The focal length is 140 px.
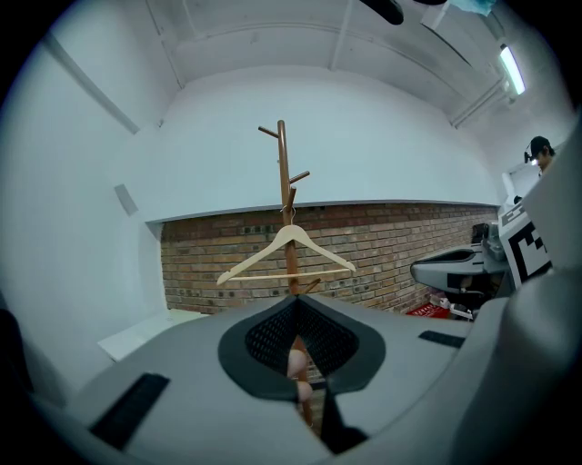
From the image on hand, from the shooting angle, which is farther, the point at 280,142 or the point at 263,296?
the point at 263,296

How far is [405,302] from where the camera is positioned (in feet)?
2.774

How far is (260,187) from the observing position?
2.490 feet

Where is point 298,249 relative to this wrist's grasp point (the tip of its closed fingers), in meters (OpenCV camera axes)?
(0.029, 0.067, 0.752)

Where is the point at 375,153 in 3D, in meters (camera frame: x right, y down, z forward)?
(0.594, -0.561, 0.831)

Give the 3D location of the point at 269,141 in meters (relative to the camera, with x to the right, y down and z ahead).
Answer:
(-0.151, -0.581, 0.795)

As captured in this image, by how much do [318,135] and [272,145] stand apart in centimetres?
32.5

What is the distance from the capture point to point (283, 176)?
462mm

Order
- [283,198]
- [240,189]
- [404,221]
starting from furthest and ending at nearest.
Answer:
[404,221] → [240,189] → [283,198]

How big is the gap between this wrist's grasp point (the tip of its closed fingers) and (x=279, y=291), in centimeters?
79.4

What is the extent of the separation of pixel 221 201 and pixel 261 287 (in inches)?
22.96

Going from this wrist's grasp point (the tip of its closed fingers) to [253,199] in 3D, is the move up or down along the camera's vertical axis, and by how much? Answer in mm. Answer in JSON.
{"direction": "up", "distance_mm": 229}

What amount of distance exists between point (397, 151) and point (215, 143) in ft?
4.506

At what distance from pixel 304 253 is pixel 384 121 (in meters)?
1.313

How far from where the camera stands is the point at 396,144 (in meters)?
0.854

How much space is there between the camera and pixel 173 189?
73.1 cm

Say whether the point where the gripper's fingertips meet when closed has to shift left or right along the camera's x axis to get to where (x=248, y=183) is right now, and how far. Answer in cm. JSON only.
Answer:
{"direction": "left", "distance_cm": 26.6}

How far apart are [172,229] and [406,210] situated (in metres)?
1.846

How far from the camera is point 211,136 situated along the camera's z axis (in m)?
0.780

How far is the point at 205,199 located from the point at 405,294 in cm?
158.8

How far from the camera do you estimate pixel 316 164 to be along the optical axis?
31.18 inches

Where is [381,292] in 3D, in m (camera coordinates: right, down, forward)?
(0.642, 0.456, 0.846)

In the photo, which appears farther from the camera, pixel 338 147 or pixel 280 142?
pixel 338 147

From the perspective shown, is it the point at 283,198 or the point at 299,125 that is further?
the point at 299,125

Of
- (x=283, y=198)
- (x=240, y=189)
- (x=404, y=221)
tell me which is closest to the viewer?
(x=283, y=198)

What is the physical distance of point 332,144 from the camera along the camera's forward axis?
0.816 meters

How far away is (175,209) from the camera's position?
2.367ft
